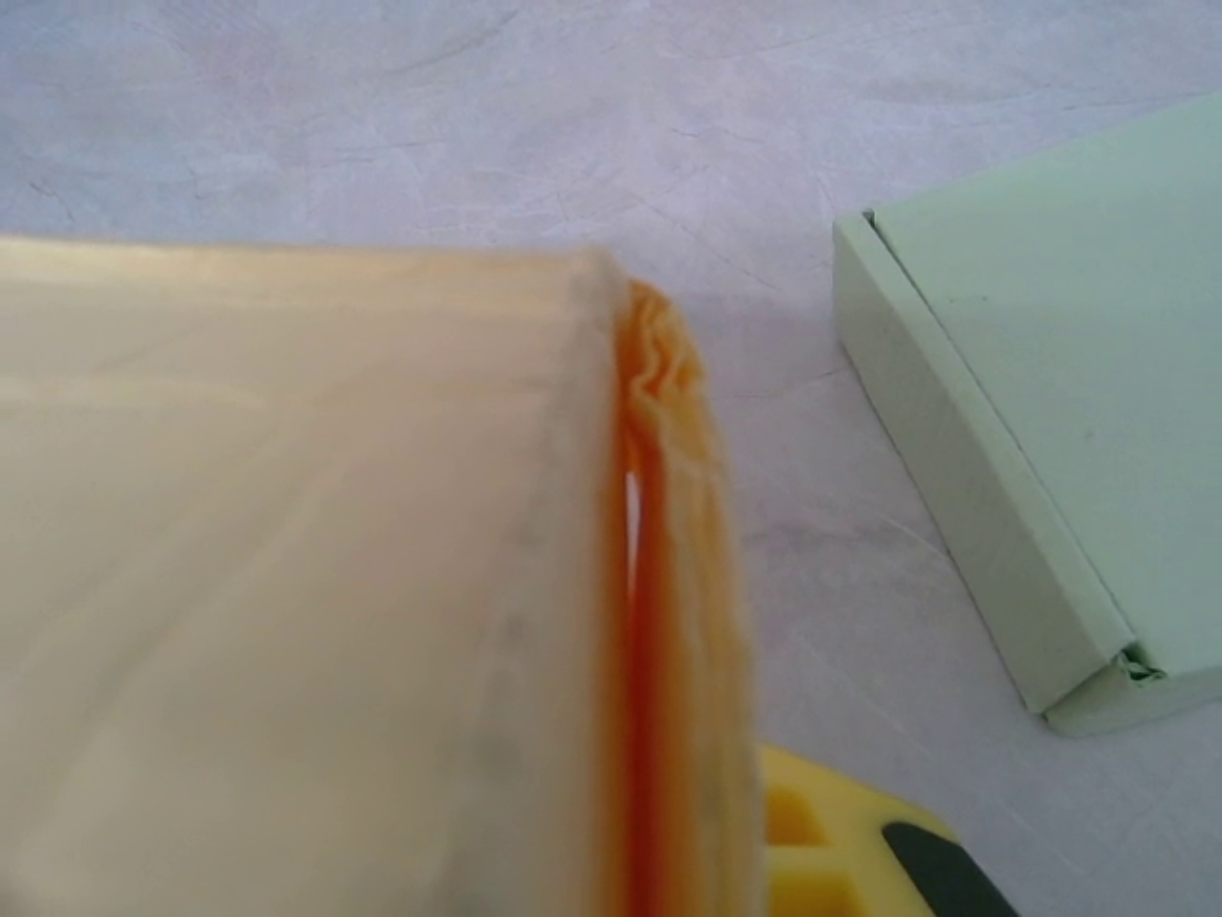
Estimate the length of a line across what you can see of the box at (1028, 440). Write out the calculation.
Real size ~ 10.8 cm
Opposite edges: (1028, 159), (1028, 705)
Size in pixels = 705 - 159 = 546 px
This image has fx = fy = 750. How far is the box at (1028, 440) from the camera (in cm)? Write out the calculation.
Distance = focal length * real size / size in pixels = 750 * 10.8 / 546 = 14.8 cm
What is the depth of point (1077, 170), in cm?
14.9
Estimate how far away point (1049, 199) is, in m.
0.15
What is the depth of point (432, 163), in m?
0.27
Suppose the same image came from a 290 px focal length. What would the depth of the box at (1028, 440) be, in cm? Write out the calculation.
Distance = focal length * real size / size in pixels = 290 * 10.8 / 546 = 5.7 cm
